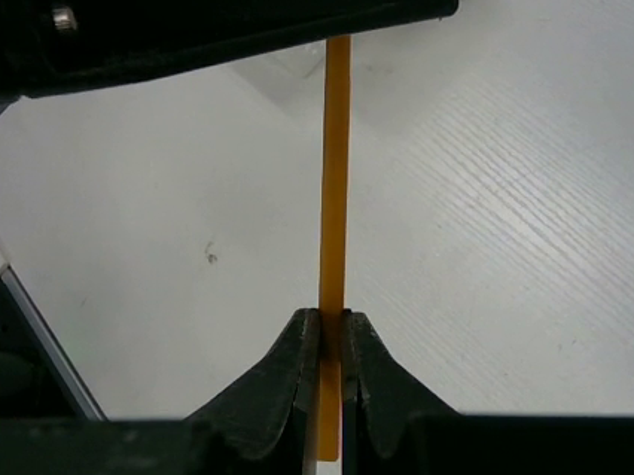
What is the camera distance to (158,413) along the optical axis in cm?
41.9

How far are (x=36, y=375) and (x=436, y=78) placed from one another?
37.5 centimetres

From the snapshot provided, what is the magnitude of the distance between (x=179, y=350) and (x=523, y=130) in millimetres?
286

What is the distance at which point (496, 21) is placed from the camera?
1.371 feet

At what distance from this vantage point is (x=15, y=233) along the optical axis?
1.695 ft

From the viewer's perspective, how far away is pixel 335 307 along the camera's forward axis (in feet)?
0.465

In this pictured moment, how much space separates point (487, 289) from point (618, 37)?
19.1 cm

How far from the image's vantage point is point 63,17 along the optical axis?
94 millimetres

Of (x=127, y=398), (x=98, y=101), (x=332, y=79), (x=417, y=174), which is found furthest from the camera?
(x=98, y=101)

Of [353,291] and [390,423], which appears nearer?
[390,423]

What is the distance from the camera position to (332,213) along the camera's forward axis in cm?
13.4

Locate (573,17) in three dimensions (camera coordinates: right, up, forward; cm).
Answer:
(17.7, 15.2, 39.9)

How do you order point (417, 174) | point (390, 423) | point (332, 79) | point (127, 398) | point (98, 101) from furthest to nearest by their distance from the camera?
point (98, 101), point (127, 398), point (417, 174), point (332, 79), point (390, 423)

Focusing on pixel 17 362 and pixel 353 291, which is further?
pixel 17 362

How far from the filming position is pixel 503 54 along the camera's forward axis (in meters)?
0.409

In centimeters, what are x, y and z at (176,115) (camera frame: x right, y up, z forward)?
(-11.7, 10.2, 49.3)

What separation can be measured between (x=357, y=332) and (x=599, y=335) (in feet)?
0.877

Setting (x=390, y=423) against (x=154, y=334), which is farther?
(x=154, y=334)

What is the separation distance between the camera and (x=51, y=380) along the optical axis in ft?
1.486

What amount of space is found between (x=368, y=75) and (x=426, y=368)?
21.9 cm

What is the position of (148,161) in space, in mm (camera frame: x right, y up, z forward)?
(-140, 63, 489)

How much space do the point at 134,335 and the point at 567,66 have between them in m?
0.364

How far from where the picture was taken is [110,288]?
46.5cm
